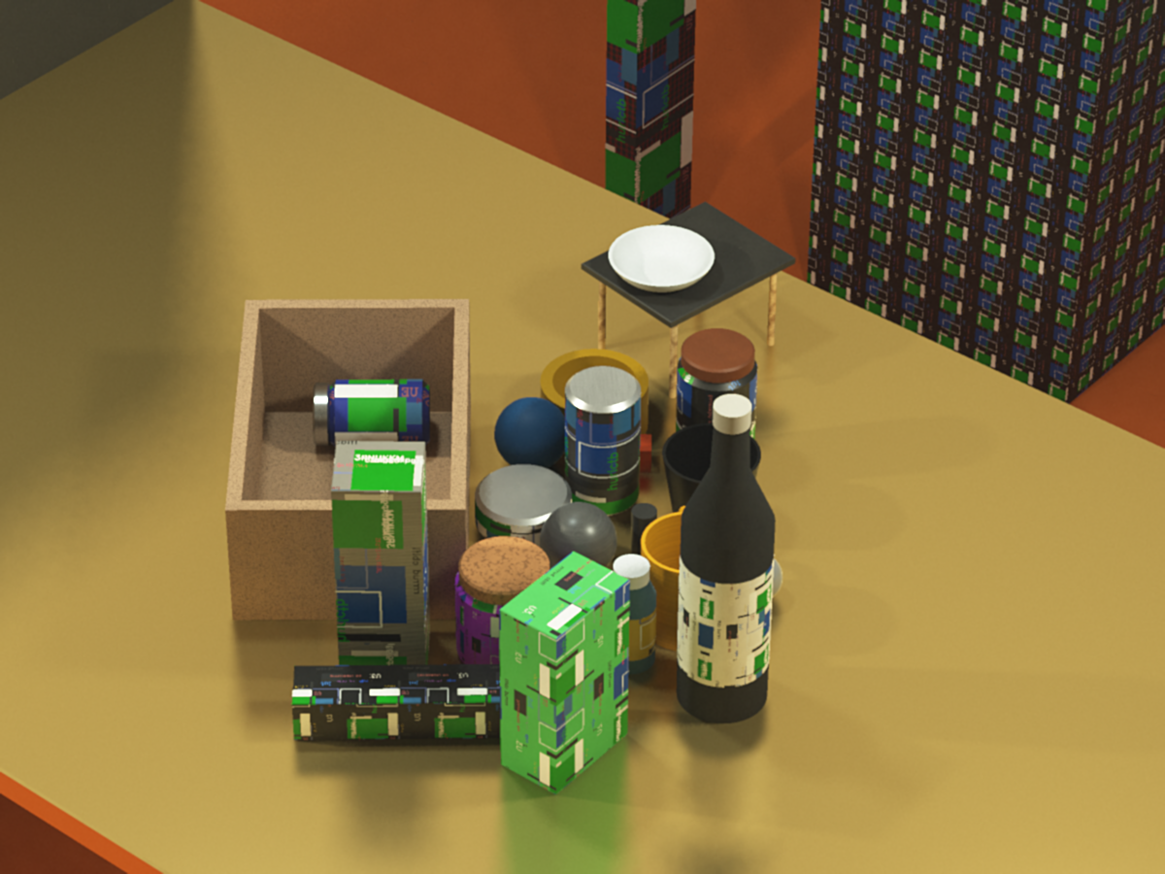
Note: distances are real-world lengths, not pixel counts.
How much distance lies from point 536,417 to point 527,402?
1.9 centimetres

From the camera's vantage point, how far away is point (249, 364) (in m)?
3.356

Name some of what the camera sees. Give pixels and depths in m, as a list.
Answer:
- bowl (661, 257): 3.520 m
- jar (371, 411): 3.412 m

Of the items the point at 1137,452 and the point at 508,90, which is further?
the point at 508,90

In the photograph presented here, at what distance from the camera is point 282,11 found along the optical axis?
551.4 centimetres

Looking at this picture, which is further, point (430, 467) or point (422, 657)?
point (430, 467)

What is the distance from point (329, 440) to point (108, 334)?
0.290 meters

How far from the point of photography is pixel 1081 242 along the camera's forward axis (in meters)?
4.619

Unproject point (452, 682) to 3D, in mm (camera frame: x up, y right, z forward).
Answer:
(-201, -106, 3146)

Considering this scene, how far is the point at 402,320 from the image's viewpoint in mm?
3434

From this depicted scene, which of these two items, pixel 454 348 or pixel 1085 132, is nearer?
pixel 454 348

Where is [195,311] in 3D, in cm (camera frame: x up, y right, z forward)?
(11.9, -36.5, 362.4)

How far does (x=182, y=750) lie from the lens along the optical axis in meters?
3.139

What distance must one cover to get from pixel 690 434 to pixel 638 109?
154.5 cm

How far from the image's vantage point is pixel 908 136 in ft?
15.493

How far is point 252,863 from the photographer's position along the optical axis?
3035 mm

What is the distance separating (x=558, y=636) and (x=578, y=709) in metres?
0.096

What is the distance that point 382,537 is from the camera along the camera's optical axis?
3110 mm
